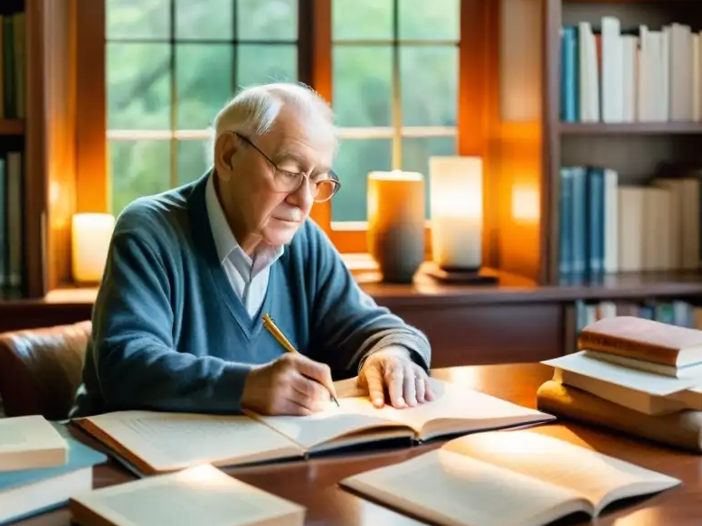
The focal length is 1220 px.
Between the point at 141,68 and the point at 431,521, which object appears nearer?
the point at 431,521

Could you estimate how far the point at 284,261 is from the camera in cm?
251

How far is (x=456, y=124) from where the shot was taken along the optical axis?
3.92 m

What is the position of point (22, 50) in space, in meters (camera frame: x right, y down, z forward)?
(-0.90, -0.58, 3.30)

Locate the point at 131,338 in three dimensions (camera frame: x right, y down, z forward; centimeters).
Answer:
(-37, 13, 205)

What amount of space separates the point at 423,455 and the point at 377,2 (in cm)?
239

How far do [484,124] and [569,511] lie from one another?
8.48 ft

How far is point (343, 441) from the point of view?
5.80 feet

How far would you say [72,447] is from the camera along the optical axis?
1.56 m

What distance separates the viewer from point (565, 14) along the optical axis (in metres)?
3.84

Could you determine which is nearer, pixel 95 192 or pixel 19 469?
pixel 19 469

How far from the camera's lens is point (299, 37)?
3778 millimetres

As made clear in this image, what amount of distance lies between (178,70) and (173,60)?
0.04 metres

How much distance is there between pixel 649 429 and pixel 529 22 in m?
1.99

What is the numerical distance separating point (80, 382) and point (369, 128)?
1.69 metres

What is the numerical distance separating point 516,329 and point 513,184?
0.51 meters

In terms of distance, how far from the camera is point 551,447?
173 centimetres

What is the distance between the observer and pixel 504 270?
12.6ft

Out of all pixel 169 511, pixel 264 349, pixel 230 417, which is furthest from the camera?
pixel 264 349

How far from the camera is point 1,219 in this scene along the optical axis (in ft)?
10.9

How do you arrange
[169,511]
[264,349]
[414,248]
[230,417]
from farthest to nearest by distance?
1. [414,248]
2. [264,349]
3. [230,417]
4. [169,511]

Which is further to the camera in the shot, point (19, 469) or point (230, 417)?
point (230, 417)

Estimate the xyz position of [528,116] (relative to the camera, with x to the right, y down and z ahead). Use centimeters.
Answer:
(52, -43, 360)
